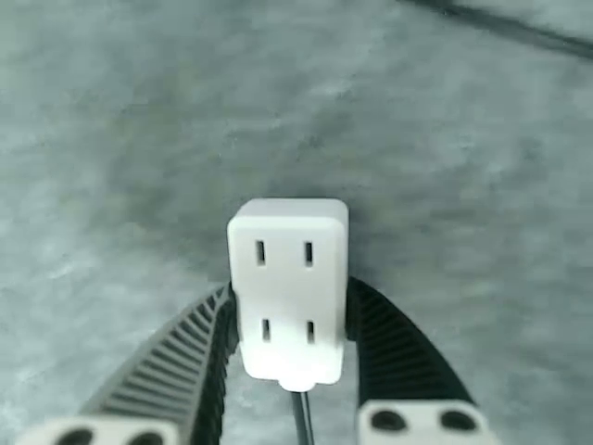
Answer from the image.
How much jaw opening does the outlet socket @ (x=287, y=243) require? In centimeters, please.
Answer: 2.9 centimeters wide.
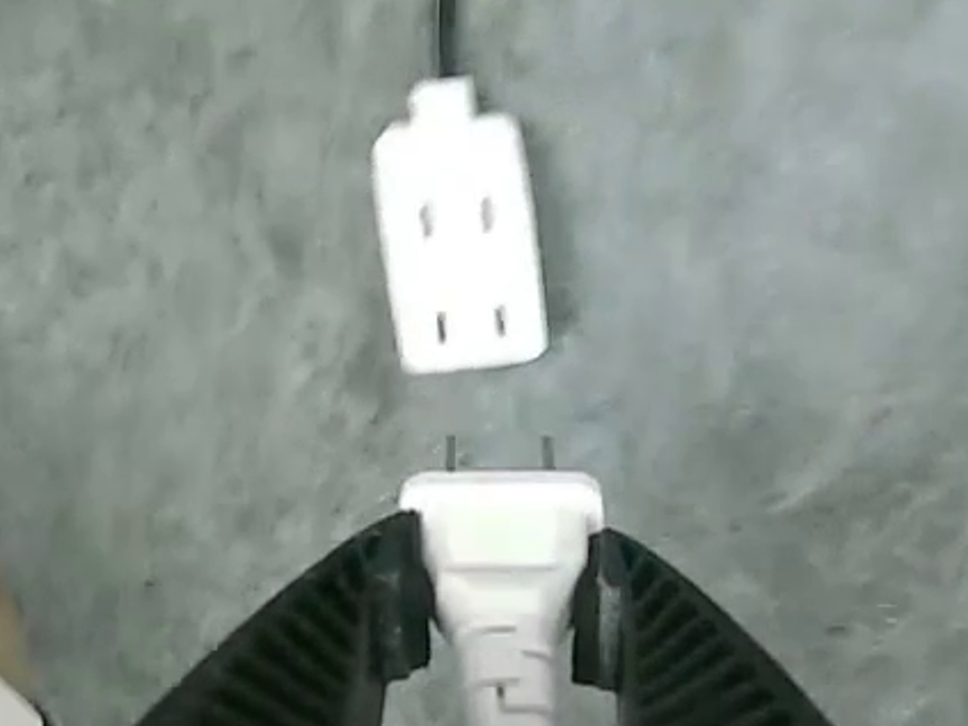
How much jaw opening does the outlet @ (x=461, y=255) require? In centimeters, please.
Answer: 3.1 centimeters wide.
